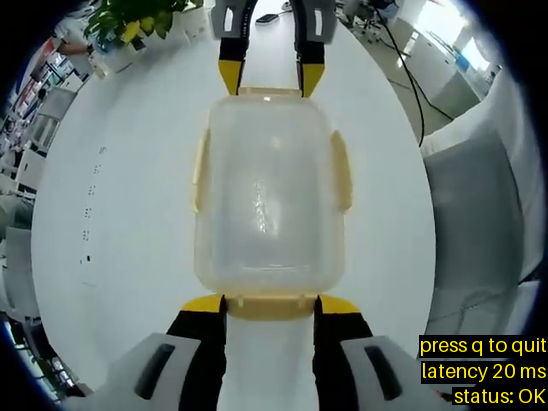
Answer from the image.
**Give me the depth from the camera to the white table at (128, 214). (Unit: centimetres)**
20.4 cm.

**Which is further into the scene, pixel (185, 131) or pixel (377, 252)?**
Pixel (185, 131).

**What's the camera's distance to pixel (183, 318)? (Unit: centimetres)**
7.1 cm.

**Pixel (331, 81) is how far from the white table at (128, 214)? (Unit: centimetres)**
40.3 cm.

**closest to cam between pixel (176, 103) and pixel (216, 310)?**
Pixel (216, 310).

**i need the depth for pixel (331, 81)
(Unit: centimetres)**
25.6 cm.

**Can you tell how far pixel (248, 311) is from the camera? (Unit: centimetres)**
10.1 cm.

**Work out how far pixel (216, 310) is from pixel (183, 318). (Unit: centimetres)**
1.9 cm.

